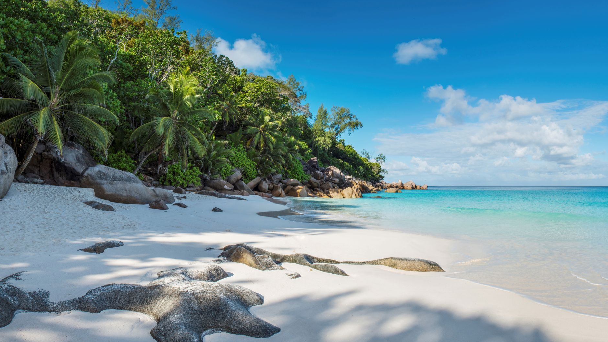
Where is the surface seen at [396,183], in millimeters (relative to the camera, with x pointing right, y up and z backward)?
(19950, -2703, -66497)

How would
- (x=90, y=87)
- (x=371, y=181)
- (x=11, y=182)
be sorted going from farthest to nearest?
1. (x=371, y=181)
2. (x=90, y=87)
3. (x=11, y=182)

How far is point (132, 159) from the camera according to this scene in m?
18.8

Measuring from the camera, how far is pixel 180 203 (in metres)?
12.1

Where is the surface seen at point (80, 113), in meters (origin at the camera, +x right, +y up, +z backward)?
(-8.93, 2.30, -12.38)

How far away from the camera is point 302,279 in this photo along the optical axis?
3.87 meters

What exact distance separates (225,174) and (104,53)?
11179 mm

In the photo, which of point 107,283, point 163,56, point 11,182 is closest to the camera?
point 107,283

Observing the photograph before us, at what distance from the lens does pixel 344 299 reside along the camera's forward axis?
3.28 m

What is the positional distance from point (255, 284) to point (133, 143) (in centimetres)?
1838

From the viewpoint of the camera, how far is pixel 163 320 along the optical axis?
2.45 metres

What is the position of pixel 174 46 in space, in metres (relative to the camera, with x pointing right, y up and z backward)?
(-8.88, 8.56, -21.32)

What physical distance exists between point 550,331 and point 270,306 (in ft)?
8.63

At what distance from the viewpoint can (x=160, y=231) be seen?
675 centimetres

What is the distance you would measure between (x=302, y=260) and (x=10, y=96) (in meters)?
15.0

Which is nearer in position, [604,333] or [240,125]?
[604,333]

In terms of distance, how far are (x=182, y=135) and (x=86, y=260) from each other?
569 inches

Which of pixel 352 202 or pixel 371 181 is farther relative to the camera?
pixel 371 181

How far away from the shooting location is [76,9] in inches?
710

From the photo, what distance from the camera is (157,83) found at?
20.2 m

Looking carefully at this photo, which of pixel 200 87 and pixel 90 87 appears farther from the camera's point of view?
pixel 200 87

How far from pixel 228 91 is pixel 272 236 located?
77.2 feet

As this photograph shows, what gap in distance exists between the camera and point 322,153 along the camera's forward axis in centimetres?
5071
